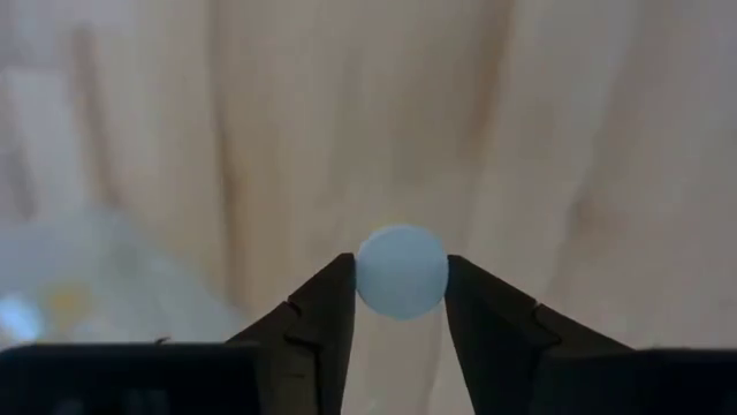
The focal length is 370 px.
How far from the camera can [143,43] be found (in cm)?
18.7

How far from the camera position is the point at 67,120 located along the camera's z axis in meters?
0.213

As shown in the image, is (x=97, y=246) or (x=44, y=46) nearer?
(x=44, y=46)

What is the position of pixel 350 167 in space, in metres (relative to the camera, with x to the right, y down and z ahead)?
(-0.010, -0.022, 0.192)

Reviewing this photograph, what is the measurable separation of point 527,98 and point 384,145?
0.069 m

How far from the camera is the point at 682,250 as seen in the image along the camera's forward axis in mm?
177

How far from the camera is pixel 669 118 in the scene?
0.516ft

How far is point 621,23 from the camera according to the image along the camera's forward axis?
0.486 feet

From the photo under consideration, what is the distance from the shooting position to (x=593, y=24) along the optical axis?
0.150 meters

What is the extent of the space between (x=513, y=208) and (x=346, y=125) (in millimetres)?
92

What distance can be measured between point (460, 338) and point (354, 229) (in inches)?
4.71

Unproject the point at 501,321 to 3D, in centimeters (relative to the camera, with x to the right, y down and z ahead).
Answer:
(2.4, 2.1, 7.0)

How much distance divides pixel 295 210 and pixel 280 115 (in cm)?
5.1

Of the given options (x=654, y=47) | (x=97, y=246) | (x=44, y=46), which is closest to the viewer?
(x=654, y=47)

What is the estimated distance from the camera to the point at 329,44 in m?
0.171

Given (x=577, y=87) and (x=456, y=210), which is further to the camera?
(x=456, y=210)

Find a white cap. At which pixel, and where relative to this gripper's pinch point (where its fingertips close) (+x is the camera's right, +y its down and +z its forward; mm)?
(401,270), offset (-2, -3, -7)

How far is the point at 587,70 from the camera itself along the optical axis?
0.156 metres
